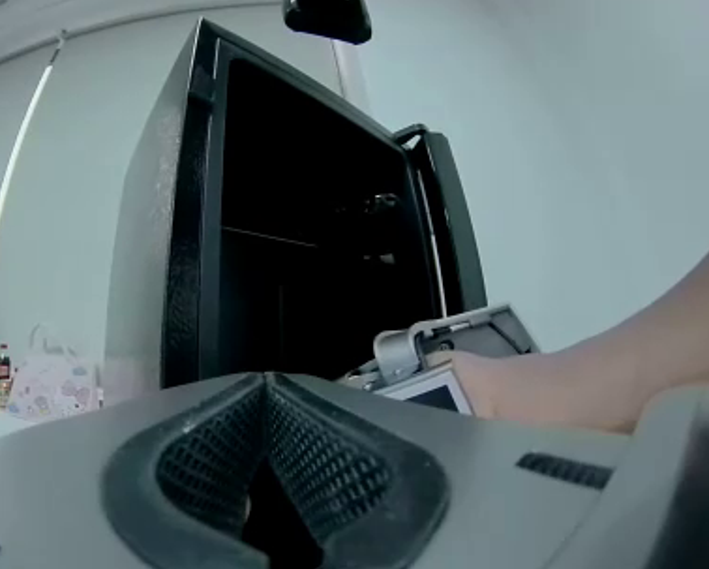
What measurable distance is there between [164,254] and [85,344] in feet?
4.08

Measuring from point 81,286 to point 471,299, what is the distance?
4.536 ft

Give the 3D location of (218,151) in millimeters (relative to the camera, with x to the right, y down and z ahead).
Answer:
(-93, -94, 168)

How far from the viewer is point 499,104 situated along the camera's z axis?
3.981ft

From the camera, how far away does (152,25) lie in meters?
1.07

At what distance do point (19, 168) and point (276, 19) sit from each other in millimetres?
1886

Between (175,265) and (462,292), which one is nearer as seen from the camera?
(175,265)

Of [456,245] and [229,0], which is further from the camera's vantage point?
[229,0]

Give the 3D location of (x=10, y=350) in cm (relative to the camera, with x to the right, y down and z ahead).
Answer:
(-150.2, 40.8, 68.7)

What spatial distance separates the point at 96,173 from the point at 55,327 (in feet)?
2.58

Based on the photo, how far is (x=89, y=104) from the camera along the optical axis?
36.37 inches

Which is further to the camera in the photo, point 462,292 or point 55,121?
point 55,121

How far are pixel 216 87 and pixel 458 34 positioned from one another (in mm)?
1780

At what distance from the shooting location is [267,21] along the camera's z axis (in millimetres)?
1262

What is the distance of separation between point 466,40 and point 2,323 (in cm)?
288.0

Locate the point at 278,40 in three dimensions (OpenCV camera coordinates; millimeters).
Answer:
(-354, -1437, 1260)

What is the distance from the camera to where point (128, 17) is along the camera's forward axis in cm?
101.2

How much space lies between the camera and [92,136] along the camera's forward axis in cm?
92.3

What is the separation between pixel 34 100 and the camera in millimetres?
800

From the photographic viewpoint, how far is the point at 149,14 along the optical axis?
105.6 centimetres

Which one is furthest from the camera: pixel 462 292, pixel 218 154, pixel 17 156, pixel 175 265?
pixel 17 156

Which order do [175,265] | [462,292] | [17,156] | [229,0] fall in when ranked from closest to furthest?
[175,265]
[462,292]
[17,156]
[229,0]

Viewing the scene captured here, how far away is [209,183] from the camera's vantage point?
0.522ft
